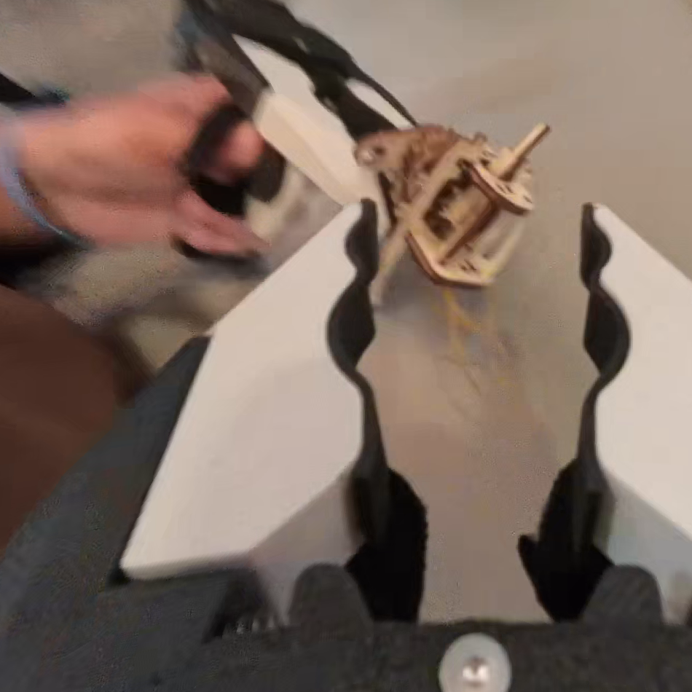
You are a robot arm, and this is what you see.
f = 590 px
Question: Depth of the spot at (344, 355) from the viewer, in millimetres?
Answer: about 100 mm

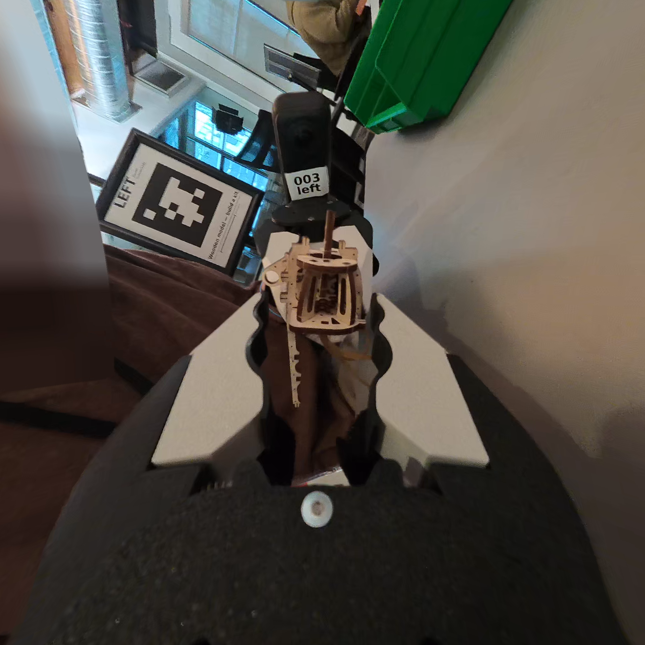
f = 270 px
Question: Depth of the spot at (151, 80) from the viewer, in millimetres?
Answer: about 3561 mm

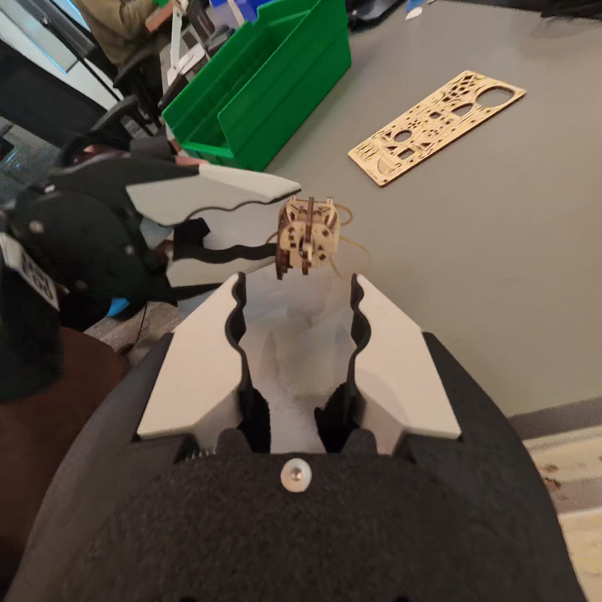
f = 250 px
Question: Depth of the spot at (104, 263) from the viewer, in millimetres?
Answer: about 159 mm

